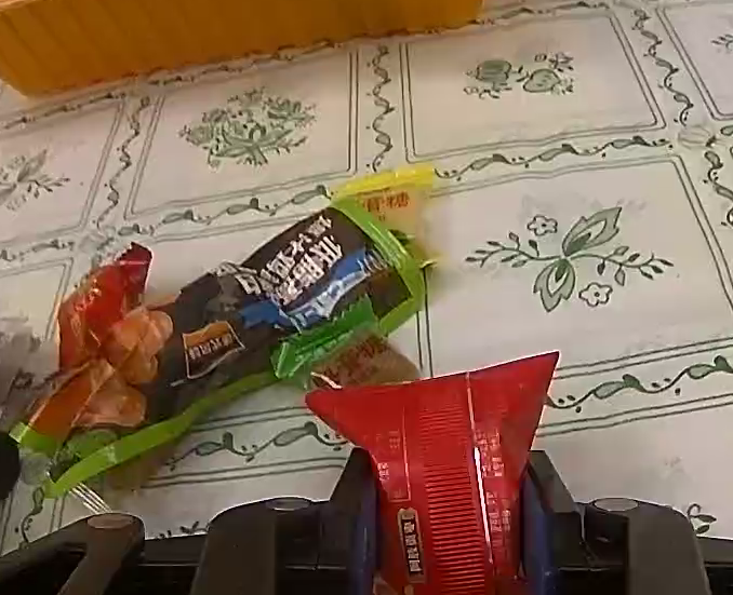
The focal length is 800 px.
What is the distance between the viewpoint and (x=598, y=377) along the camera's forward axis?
0.19m

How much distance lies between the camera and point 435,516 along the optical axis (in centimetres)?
12.1

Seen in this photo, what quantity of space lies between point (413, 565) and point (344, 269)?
0.332 ft

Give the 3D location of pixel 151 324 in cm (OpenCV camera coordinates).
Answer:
(-5.2, 0.7, 19.0)

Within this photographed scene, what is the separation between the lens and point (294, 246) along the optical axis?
0.718ft

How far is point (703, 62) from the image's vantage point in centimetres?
25.5

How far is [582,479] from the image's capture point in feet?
0.56

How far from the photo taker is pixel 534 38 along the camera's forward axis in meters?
0.28

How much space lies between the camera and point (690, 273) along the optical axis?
0.658ft

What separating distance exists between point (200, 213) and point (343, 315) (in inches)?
3.20

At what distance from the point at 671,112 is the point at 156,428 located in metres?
0.18

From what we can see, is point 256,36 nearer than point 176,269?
No

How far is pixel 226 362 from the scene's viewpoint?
7.71 inches

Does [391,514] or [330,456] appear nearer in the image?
[391,514]

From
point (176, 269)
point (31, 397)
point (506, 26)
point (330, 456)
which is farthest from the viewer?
point (506, 26)

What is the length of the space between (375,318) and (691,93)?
13.3 cm

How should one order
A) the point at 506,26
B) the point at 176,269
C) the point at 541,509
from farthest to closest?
the point at 506,26 > the point at 176,269 > the point at 541,509

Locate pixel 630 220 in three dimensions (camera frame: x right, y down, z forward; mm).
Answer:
(73, -21, 216)

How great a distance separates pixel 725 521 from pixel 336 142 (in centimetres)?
17.2

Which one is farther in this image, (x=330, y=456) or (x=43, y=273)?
(x=43, y=273)

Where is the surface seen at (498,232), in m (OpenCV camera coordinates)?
(0.037, -0.018, 0.226)

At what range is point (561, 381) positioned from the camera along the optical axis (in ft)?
0.62

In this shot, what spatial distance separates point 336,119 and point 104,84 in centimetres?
12.5
